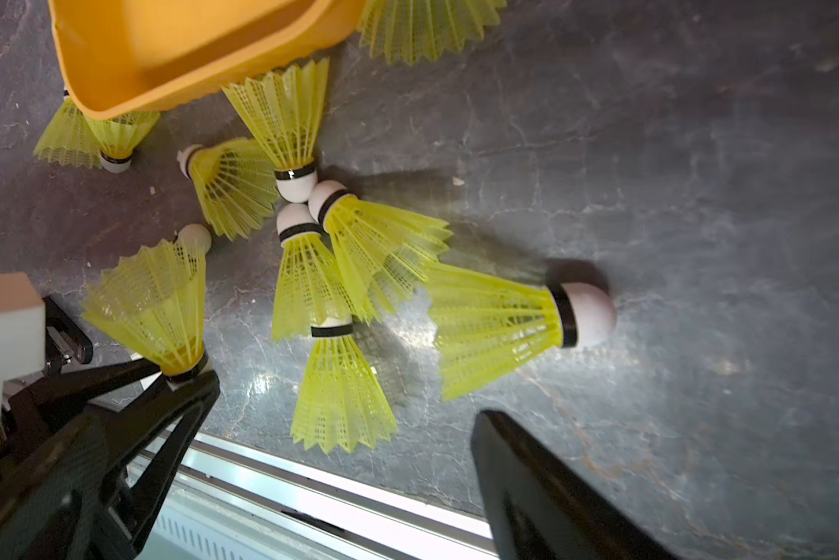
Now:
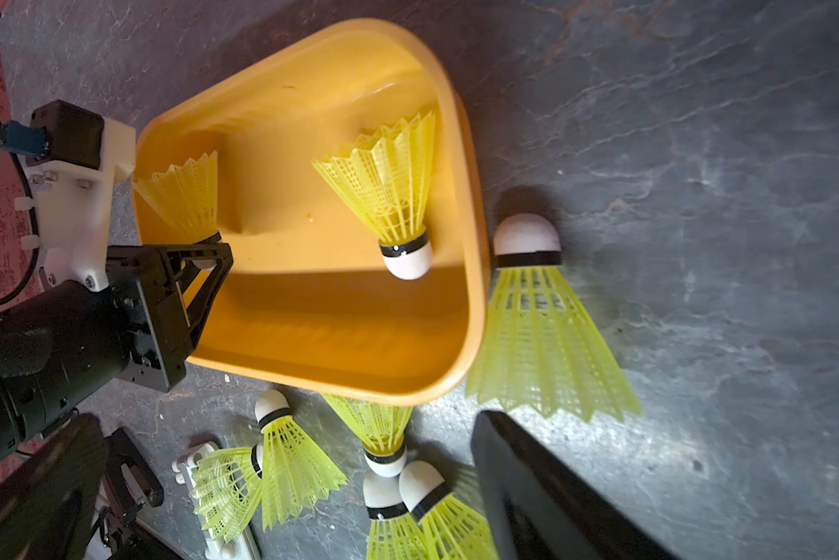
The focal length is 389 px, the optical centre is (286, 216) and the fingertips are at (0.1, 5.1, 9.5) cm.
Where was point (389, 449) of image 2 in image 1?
[297, 161]
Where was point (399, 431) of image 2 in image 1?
[306, 131]
